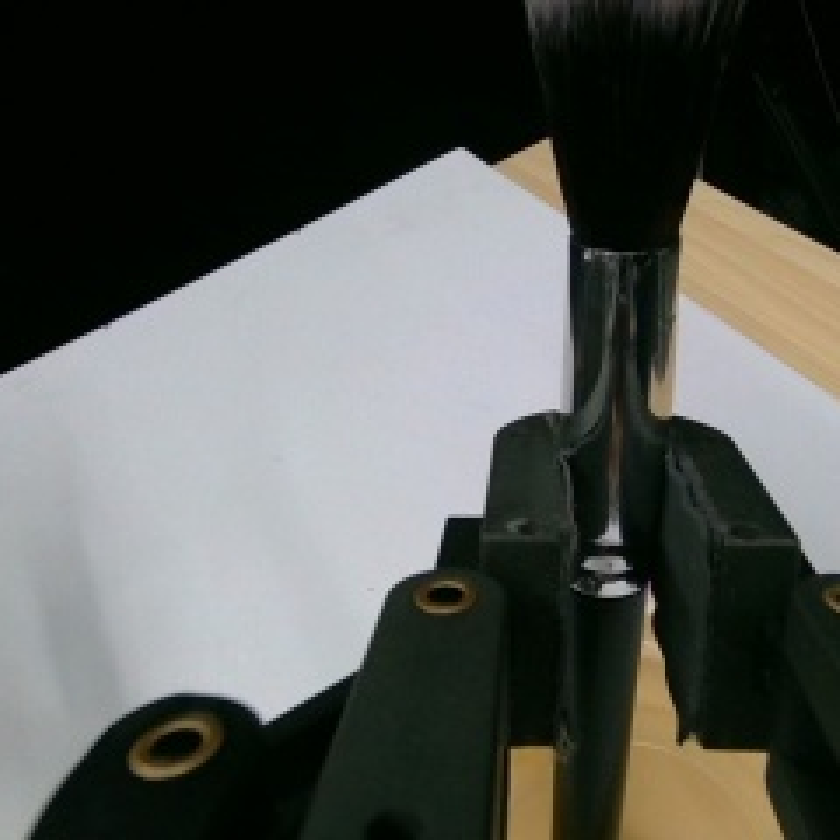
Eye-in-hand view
[request] Someone sees this photo directly on a screen. Which half, right or left, should they look at to find the brush at pixel [628, 54]?
[reply] right
[request] Is the claim 'the metal ferrule at pixel [621, 295] is not on the right side of the photo' correct?
[reply] no
[request] To spot the brush at pixel [628, 54] near the beginning of an edge-to-edge sweep of the photo, should the sweep begin at the left or right edge?
[reply] right
[request] In a coordinate system for this image where y increases upward, would the brush at pixel [628, 54] get a lower y value than the metal ferrule at pixel [621, 295]?
[reply] no
